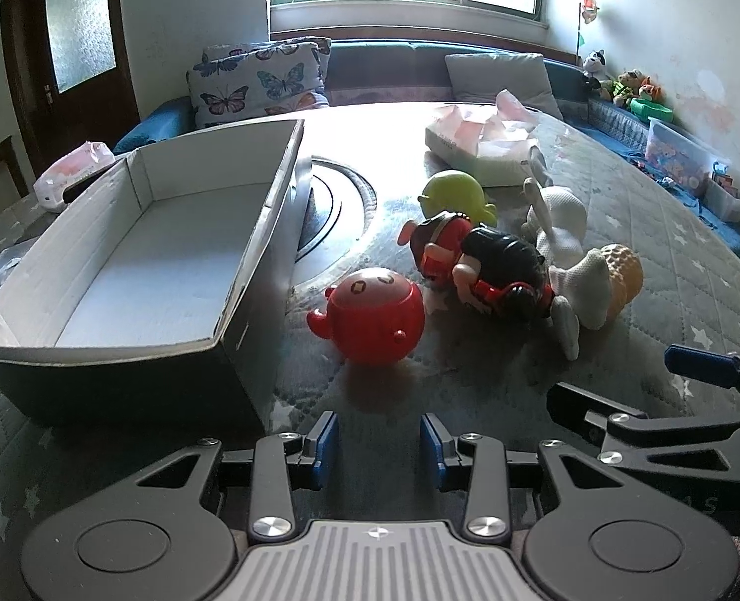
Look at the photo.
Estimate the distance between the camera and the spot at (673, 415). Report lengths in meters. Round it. Approx. 0.16 metres.
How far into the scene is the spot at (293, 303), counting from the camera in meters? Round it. Approx. 0.23 metres.
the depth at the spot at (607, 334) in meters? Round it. Approx. 0.21 metres.
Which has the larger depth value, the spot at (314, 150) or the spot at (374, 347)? The spot at (314, 150).
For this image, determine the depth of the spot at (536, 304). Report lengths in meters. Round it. Approx. 0.18 metres.
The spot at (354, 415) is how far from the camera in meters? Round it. Approx. 0.17 metres.
